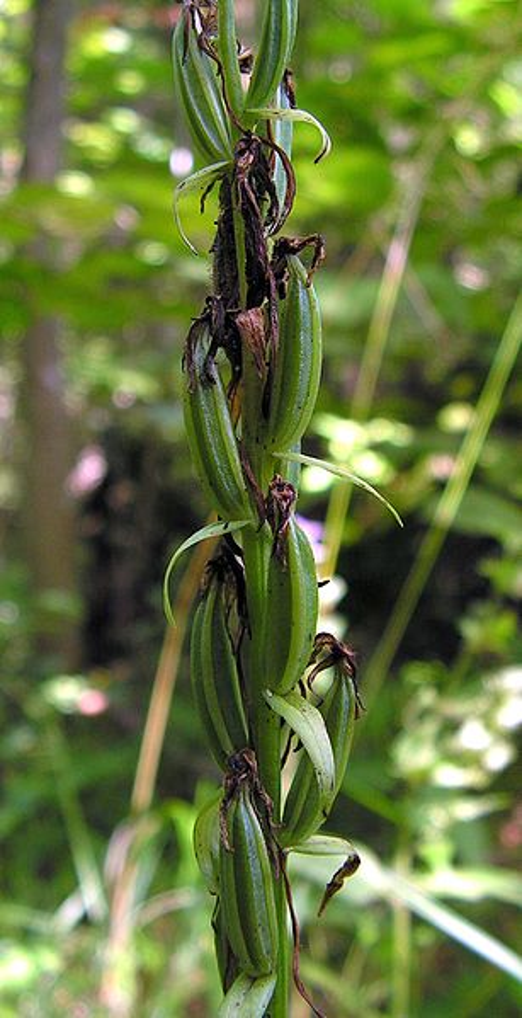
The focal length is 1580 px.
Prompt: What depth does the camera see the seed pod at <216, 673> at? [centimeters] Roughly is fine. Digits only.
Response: 12

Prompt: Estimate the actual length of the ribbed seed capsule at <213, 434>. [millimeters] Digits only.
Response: 14

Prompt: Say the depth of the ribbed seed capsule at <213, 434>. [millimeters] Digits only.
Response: 116

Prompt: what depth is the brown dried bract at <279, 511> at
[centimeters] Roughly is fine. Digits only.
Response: 12

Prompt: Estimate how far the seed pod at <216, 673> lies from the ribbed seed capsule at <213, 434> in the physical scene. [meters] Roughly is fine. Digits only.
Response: 0.02

